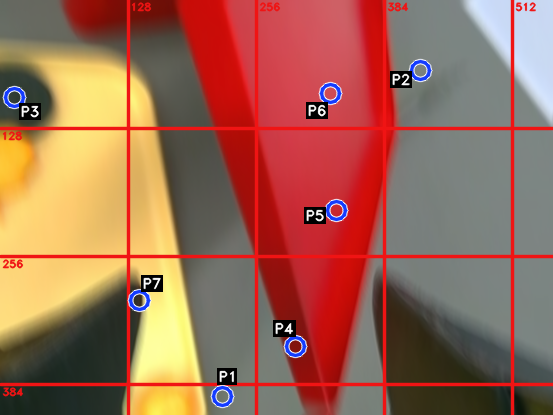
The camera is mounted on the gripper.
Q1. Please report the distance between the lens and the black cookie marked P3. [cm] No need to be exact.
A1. 30 cm

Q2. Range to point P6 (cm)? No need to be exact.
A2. 25 cm

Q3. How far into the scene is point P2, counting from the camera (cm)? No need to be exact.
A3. 54 cm

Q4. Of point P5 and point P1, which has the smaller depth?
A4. point P5

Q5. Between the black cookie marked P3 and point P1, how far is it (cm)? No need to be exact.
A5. 24 cm

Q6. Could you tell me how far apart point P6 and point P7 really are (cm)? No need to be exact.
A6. 15 cm

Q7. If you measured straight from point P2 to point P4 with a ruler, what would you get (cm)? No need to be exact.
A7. 43 cm

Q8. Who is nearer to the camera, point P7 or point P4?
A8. point P7

